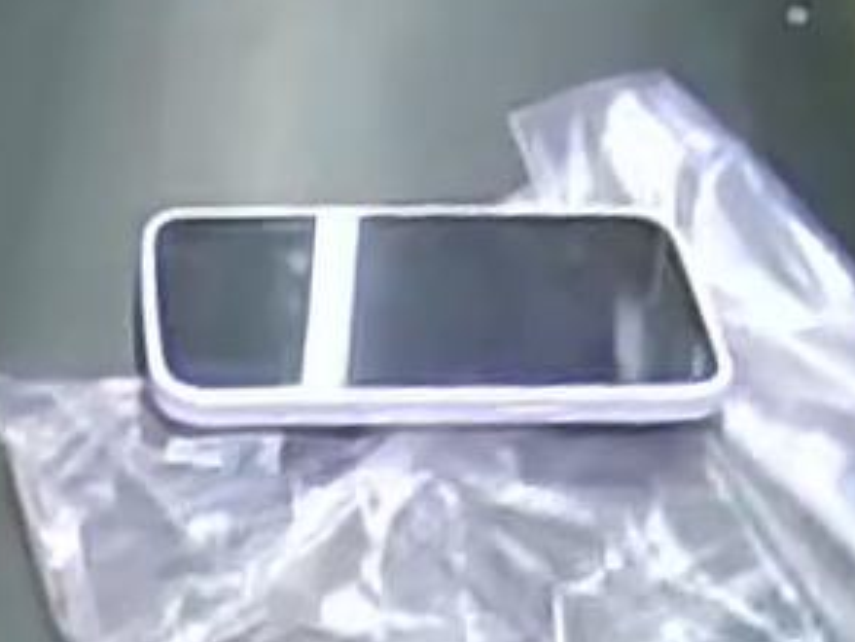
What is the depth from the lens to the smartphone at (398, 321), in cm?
58.7
